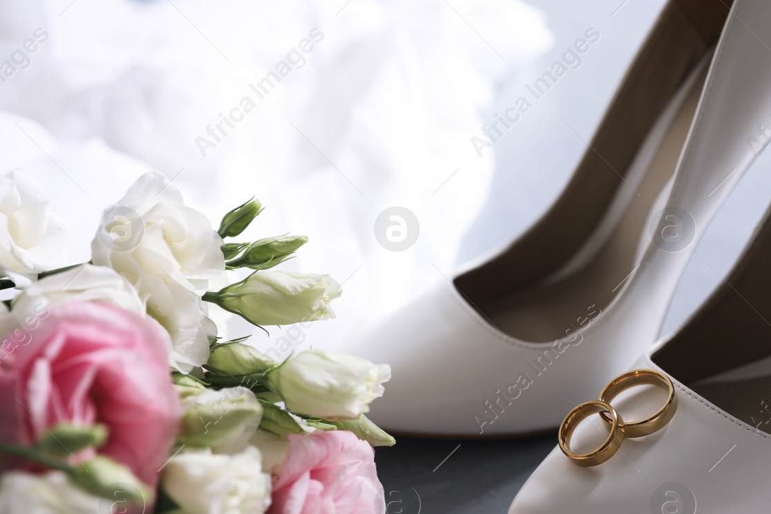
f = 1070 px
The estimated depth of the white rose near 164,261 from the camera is 241 mm.
